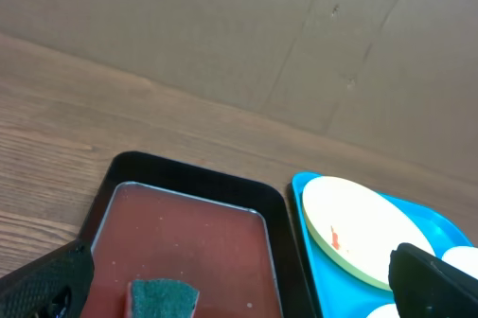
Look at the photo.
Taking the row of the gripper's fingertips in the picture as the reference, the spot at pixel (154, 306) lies below it.
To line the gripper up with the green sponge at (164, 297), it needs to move 0.053 metres to the left.
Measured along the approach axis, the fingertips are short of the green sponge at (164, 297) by 0.072 metres.
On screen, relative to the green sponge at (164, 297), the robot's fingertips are higher.
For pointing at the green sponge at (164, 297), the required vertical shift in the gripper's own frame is down.
